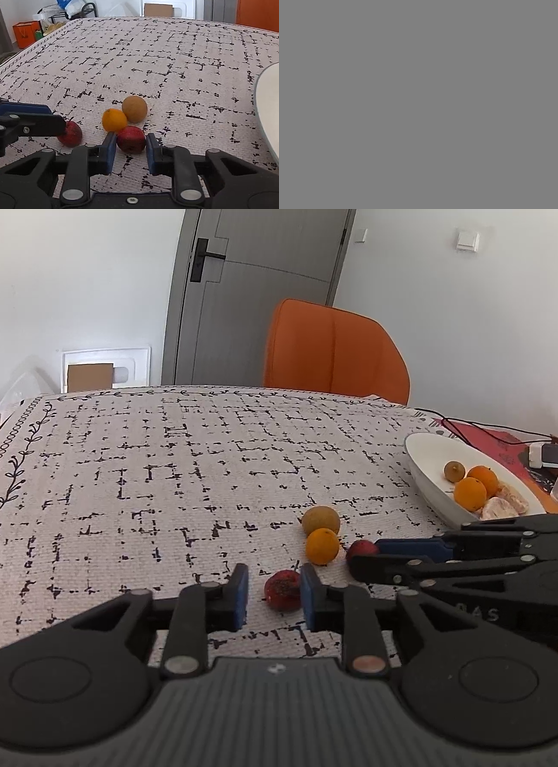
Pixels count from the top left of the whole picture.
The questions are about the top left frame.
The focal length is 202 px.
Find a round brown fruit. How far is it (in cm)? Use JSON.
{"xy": [134, 109], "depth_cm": 18.9}
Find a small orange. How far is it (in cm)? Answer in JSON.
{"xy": [114, 120], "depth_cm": 16.7}
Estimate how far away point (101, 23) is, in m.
0.455
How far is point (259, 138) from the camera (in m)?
0.158
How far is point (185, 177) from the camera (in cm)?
6.7
